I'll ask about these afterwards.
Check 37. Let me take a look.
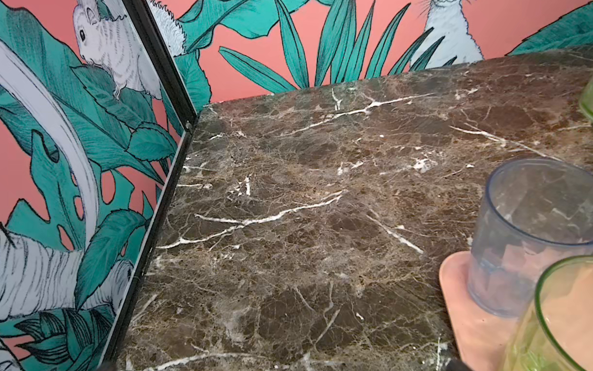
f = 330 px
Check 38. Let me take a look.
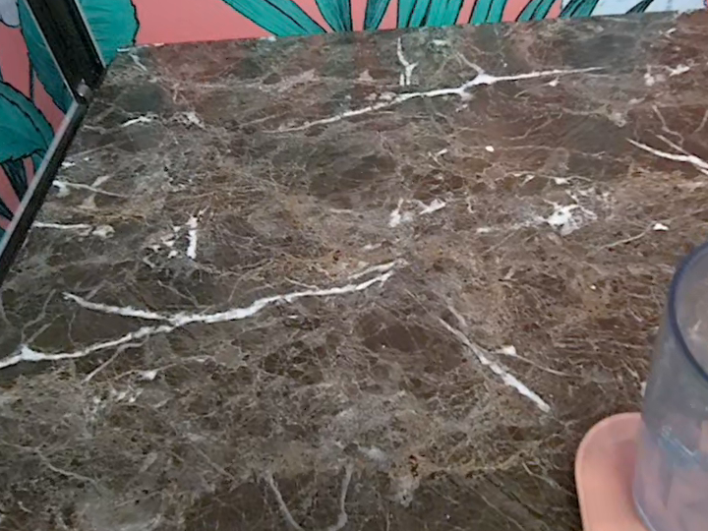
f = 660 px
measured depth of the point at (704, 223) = 440 mm
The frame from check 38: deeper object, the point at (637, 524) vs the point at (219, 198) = The point at (219, 198)
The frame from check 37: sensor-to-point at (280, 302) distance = 390 mm
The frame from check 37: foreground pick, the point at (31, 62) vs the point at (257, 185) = The point at (31, 62)
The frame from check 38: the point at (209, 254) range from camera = 478 mm
